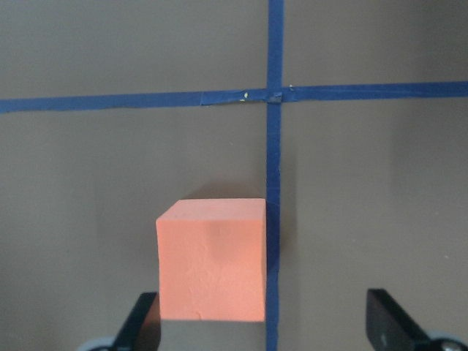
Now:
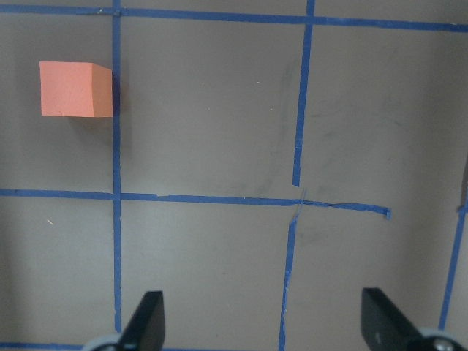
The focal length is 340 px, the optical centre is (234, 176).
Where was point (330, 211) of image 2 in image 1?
out of view
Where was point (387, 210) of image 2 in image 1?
out of view
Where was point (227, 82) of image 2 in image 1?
out of view
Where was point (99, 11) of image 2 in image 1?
[244, 97]
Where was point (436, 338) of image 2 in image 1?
on the gripper
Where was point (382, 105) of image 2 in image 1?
out of view
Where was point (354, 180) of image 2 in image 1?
out of view
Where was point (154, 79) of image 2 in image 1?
[344, 210]
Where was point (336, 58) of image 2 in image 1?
out of view
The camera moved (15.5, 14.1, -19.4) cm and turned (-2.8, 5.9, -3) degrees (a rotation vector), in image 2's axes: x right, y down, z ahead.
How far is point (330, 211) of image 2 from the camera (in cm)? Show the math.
Match in image 1: out of view, so can't triangulate
Estimated depth ≈ 47.4 cm
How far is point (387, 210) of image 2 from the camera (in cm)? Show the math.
Match in image 1: out of view, so can't triangulate
Estimated depth ≈ 47.4 cm
